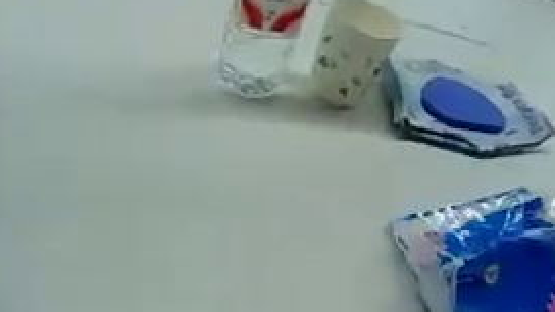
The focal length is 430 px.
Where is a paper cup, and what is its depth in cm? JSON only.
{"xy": [362, 31], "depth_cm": 30.7}
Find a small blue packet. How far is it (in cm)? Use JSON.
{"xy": [490, 257], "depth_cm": 25.9}
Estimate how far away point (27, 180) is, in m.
0.224
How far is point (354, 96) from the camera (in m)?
0.361
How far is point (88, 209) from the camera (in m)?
0.228
